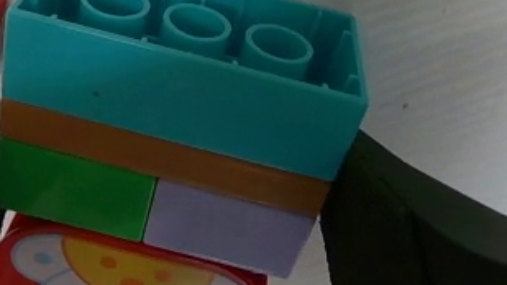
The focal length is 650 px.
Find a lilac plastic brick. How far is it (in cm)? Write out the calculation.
Position in the image: (199, 223)
Edge pixels: (152, 211), (301, 248)
Size in the image = sqrt((301 - 152)**2 + (248 - 211)**2) = 154 px
Actual size ~ 3.1 cm
Distance from the camera = focal length * actual size / size in the image = 650 * 3.1 / 154 = 13.1 cm
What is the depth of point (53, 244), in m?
0.14
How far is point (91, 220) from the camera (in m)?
0.13
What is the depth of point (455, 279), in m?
0.07
